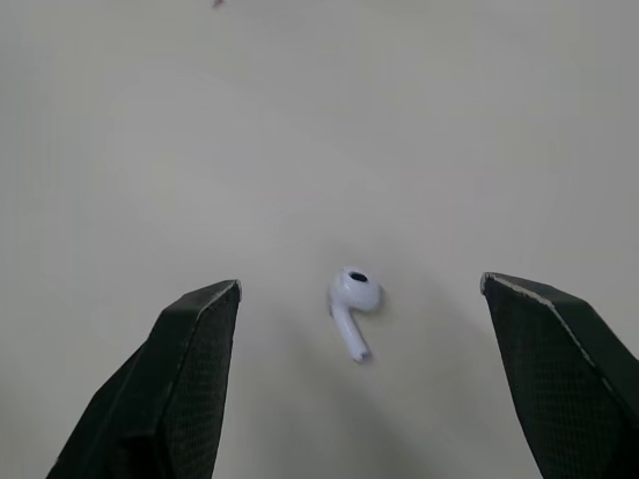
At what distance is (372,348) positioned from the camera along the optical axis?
14.5 centimetres

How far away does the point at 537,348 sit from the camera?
3.03 inches

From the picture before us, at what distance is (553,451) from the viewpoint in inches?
2.81

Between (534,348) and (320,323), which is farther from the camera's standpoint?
(320,323)

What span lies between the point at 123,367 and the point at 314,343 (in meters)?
0.083

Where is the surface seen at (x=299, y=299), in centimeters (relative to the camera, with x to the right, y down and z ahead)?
(-0.7, 2.0, 14.8)

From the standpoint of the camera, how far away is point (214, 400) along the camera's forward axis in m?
0.086

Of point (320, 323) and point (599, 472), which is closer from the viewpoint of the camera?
point (599, 472)

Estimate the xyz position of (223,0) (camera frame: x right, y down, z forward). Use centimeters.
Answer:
(-3.8, -9.6, 18.2)

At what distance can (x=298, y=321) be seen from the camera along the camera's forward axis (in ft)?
0.477

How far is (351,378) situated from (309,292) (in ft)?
0.100

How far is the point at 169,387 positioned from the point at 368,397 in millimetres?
87

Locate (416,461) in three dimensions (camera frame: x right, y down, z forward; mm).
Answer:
(28, 64, 128)

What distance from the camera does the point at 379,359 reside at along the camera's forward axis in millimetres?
144

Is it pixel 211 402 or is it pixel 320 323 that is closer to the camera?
pixel 211 402

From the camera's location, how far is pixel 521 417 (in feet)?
0.273

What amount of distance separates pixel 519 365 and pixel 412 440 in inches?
2.36

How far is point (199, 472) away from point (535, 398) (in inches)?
2.31

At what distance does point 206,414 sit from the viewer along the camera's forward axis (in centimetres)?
7.7

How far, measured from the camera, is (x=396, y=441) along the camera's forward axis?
13.2 centimetres

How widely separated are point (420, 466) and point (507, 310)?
0.063 metres
